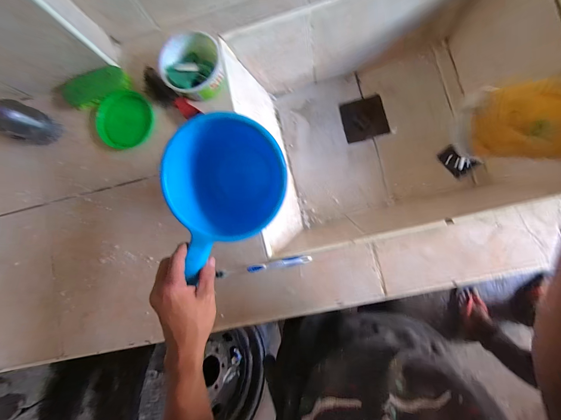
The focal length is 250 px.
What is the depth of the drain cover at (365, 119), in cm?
60.8
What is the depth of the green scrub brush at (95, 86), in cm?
48.2
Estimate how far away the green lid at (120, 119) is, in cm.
47.9
